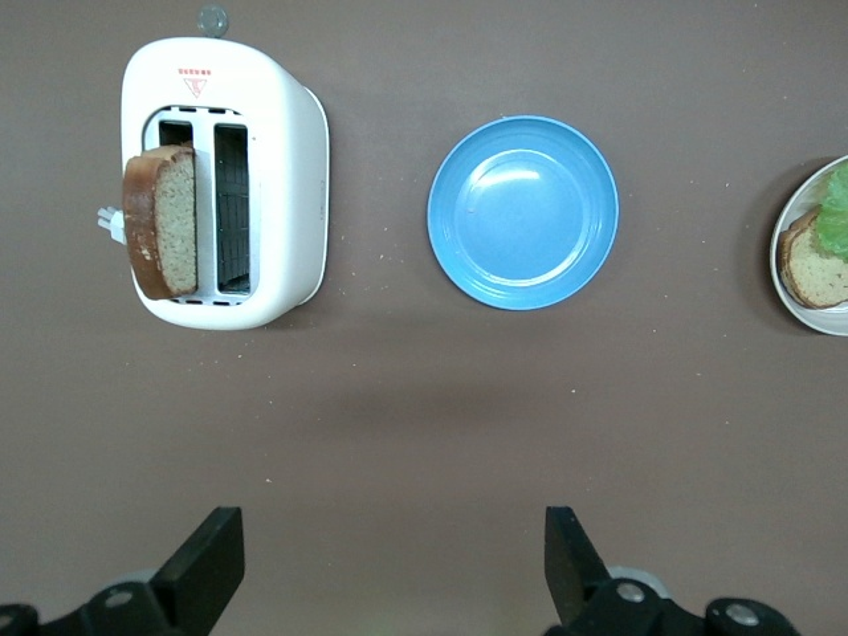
Input: the blue plate broader than 11 cm
[A] No
[B] Yes
Output: B
Input: What's the depth of the toaster in this frame?
[A] 40.4 cm
[B] 68.2 cm
Output: A
Input: Range to the blue plate?
[A] 25.3 cm
[B] 11.7 cm
[C] 117.8 cm
[D] 54.6 cm
Output: D
